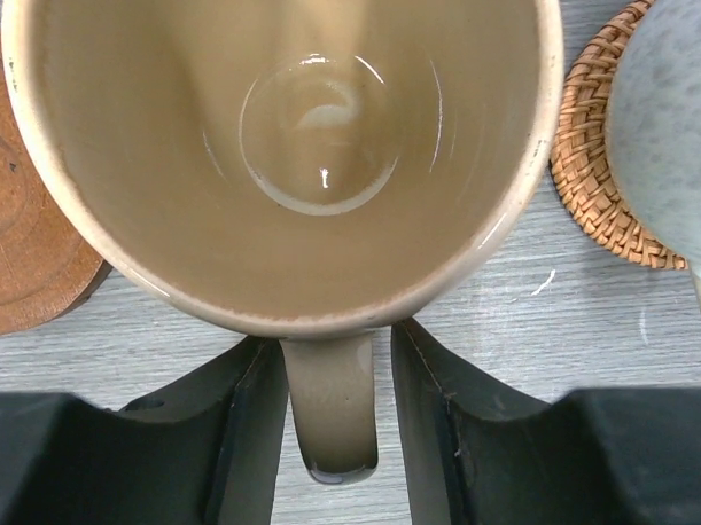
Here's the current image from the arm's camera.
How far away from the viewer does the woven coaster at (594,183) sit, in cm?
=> approximately 16.0 cm
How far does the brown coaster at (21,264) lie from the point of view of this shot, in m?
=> approximately 0.162 m
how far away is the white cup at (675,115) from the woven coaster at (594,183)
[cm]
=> approximately 5.7 cm
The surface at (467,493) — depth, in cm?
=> approximately 6.1 cm
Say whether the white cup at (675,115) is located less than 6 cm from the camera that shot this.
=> no
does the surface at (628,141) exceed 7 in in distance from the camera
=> no
